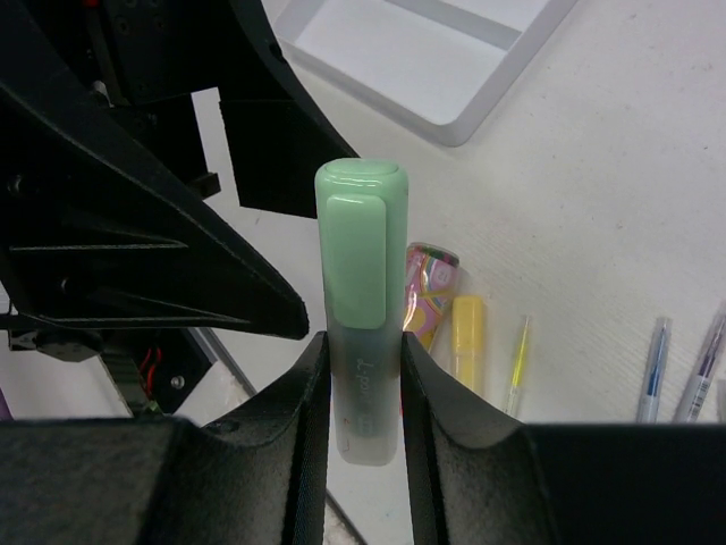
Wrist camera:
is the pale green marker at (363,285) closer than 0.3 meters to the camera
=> Yes
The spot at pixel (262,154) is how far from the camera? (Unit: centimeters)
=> About 18.6 centimeters.
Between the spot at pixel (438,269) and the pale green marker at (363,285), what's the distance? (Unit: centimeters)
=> Best guess: 22.0 centimeters.
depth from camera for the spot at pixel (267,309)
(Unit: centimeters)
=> Roughly 11.7 centimeters.
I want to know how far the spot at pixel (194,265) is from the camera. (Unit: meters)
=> Roughly 0.113 meters.
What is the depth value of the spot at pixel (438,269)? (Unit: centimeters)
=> Approximately 33.1 centimeters.
